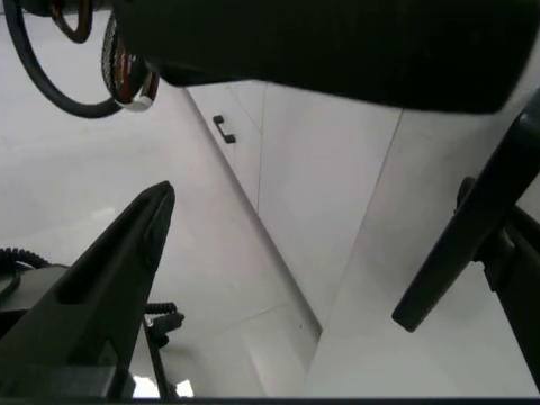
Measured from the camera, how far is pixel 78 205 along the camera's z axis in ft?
3.06

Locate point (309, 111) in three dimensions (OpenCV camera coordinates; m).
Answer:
(0.053, -0.119, 0.484)

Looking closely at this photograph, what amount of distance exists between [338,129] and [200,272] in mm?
503

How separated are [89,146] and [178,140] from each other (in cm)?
24.8

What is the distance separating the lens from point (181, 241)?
2.837ft

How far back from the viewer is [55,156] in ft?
3.46

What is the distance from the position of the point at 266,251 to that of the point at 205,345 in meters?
0.24

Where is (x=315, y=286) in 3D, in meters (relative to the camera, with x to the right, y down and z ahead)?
(0.078, 0.145, 0.628)

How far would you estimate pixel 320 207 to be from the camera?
0.53 meters

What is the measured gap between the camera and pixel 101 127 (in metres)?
1.16

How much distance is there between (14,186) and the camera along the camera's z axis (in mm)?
976

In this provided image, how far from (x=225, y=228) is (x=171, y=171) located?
26.0 centimetres

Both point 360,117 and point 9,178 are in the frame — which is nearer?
point 360,117

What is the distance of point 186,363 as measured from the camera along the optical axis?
673 mm

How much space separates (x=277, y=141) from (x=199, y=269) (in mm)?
351

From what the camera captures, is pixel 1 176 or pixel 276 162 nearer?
pixel 276 162

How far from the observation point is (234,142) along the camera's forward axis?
35.01 inches

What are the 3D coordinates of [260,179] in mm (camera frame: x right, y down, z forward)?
(-20, -48, 776)

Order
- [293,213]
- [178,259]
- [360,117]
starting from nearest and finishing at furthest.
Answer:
[360,117], [293,213], [178,259]

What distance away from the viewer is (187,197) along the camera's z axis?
0.96m

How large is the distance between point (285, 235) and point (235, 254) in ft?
0.56

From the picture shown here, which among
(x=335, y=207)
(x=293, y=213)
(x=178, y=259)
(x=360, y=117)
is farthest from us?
(x=178, y=259)

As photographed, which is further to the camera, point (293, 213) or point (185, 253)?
point (185, 253)
